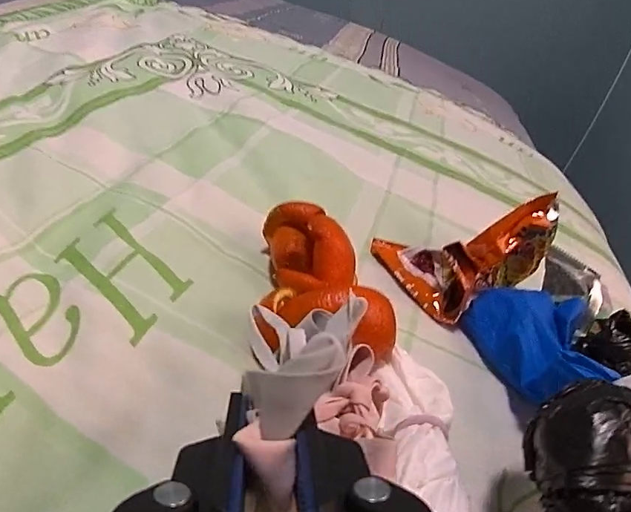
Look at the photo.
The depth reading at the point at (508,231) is 0.297 m.
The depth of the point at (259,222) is 0.298 m.
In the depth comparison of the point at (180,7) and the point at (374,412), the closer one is the point at (374,412).
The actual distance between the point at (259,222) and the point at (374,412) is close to 0.185 m.
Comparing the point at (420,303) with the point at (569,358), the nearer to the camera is the point at (569,358).
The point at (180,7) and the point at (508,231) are 0.713 m apart.
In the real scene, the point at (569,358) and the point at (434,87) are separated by 0.931 m, point to point.
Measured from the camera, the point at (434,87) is 1.022 m away.
